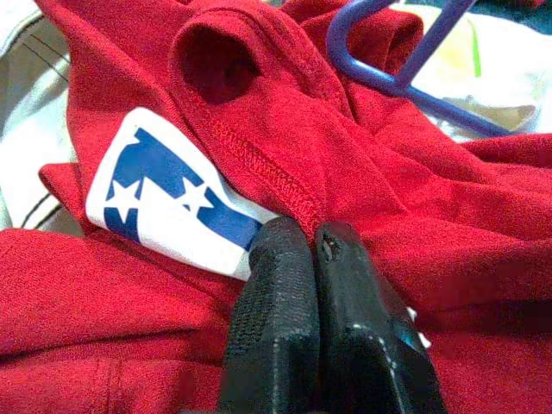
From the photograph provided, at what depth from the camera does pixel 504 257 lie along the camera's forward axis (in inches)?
3.07

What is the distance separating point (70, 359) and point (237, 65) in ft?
0.331

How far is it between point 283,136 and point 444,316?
0.221 ft

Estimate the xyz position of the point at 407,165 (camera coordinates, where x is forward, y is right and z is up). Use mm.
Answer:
(114, 42, 15)

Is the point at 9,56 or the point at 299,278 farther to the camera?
the point at 9,56

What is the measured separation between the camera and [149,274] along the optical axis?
0.107 m

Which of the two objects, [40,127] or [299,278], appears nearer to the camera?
[299,278]

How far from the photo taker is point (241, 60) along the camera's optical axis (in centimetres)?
11.6

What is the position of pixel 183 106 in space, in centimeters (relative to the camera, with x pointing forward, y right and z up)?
(10.9, -3.0, 3.3)

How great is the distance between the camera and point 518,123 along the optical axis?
0.486 feet

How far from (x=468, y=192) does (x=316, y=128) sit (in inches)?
2.09

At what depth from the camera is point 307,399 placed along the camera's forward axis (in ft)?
0.194

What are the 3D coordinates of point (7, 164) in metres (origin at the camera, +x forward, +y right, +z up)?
(0.147, -0.116, 0.020)

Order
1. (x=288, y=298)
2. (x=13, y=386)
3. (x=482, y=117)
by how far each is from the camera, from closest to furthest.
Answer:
(x=288, y=298) < (x=13, y=386) < (x=482, y=117)

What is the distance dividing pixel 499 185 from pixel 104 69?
0.135 metres

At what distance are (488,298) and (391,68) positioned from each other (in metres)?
0.101

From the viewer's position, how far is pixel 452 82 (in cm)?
15.1

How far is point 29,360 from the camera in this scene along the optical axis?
95 millimetres

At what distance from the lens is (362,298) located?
0.062 meters

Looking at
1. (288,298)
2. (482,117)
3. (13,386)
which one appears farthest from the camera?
(482,117)

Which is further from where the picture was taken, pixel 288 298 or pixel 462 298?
pixel 462 298

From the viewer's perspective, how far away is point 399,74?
5.28 inches

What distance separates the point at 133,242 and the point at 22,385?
4.4cm
